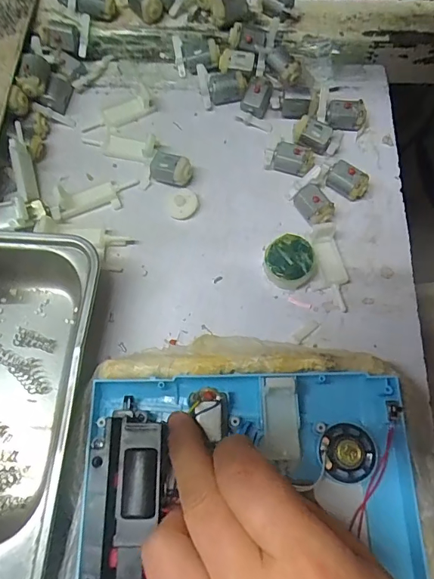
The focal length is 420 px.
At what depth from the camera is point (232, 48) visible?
12.95 inches

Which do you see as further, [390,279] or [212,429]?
[390,279]

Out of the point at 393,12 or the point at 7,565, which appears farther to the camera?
the point at 393,12

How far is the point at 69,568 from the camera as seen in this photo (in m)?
0.21

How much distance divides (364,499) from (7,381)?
0.712 feet

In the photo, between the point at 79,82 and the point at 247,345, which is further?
the point at 79,82

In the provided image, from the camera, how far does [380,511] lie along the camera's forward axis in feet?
0.70

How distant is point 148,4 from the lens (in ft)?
1.08

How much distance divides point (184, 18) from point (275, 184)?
0.528ft

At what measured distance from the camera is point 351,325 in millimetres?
278

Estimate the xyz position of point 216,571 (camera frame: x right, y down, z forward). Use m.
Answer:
(0.000, 0.099, 0.148)

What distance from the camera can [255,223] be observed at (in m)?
0.30

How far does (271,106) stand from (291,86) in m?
0.02

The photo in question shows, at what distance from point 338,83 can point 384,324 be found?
0.20m

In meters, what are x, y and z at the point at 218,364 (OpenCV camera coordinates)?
(0.001, 0.041, 0.230)

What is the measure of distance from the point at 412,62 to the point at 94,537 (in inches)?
16.31

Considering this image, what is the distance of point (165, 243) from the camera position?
0.30 m

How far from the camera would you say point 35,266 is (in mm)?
282

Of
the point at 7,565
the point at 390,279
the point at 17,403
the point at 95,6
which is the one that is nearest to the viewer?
the point at 7,565

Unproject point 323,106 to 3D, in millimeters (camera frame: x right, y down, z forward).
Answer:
(81, -141, 324)

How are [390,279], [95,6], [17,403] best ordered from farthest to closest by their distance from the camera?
[95,6]
[390,279]
[17,403]

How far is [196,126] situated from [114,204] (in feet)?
0.30

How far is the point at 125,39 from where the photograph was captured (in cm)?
34.3
